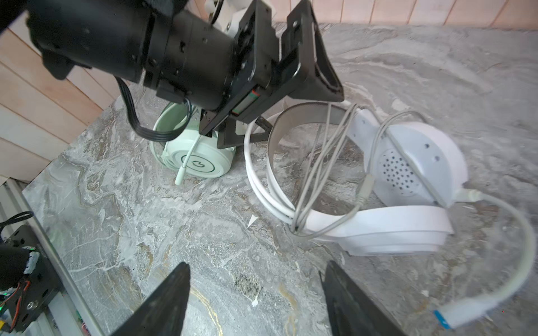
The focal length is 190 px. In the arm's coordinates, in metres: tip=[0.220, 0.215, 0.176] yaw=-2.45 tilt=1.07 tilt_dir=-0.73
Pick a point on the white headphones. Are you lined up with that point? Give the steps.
White headphones: pixel (413, 165)
Where the gripper would land if lowered vertically: (290, 285)
Gap right in the picture ≈ 0.137 m
Gap up in the picture ≈ 0.087 m
Picture right, in the arm's axes = (cos(yaw), sin(yaw)) = (cos(-2.45), sin(-2.45)) = (-0.770, -0.638)
Picture up, in the arm's axes = (-sin(yaw), cos(yaw)) = (0.638, -0.770)
Move = gap right × picture right + gap up × picture up = 0.137 × (-0.770, -0.638) + 0.087 × (0.638, -0.770) = (-0.050, -0.154) m
Goal = tip + move = (0.220, 0.215) + (-0.050, -0.154) = (0.170, 0.061) m
Distance to move = √((-0.050)² + (-0.154)²) = 0.162 m
Lined up (within 0.02 m)? 0.162 ≥ 0.02, so no
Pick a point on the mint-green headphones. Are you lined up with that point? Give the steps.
Mint-green headphones: pixel (200, 162)
Where the gripper would land if lowered vertically: (290, 285)
Gap right in the picture ≈ -0.111 m
Gap up in the picture ≈ 0.149 m
Picture right, in the arm's axes = (cos(yaw), sin(yaw)) = (cos(-2.45), sin(-2.45)) = (-0.770, -0.638)
Picture up, in the arm's axes = (-sin(yaw), cos(yaw)) = (0.638, -0.770)
Move = gap right × picture right + gap up × picture up = -0.111 × (-0.770, -0.638) + 0.149 × (0.638, -0.770) = (0.181, -0.044) m
Goal = tip + move = (0.220, 0.215) + (0.181, -0.044) = (0.401, 0.171) m
Distance to move = √(0.181² + (-0.044)²) = 0.186 m
Lined up (within 0.02 m)? 0.186 ≥ 0.02, so no
